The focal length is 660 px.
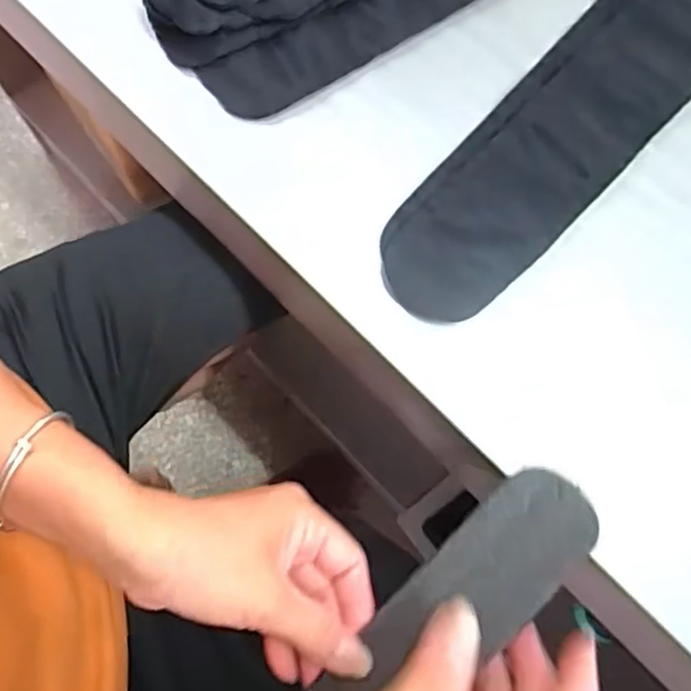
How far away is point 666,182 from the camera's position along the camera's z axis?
17.34 inches

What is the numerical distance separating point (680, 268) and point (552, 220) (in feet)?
0.26

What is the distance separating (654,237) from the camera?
435 mm

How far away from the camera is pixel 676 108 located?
446 mm

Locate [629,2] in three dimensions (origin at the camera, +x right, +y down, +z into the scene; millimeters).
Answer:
(188, -233, 453)

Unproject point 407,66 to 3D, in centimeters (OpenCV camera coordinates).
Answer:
(4.1, -19.2, 44.0)

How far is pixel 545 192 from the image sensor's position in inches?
16.73

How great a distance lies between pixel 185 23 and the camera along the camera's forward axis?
0.39 metres

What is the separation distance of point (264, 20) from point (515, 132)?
0.18 metres

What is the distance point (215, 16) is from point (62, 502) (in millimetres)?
307

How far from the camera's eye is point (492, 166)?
0.42 m

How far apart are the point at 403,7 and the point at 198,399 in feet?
2.63

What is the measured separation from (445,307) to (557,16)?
230 millimetres

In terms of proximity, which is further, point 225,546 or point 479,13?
point 479,13

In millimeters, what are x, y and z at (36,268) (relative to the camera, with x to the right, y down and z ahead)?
(-247, -61, 490)

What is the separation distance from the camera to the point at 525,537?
1.121 feet

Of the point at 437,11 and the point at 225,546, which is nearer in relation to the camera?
the point at 225,546

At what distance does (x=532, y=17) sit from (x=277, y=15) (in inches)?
7.07

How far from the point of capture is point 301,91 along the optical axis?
0.42m

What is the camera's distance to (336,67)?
16.74 inches
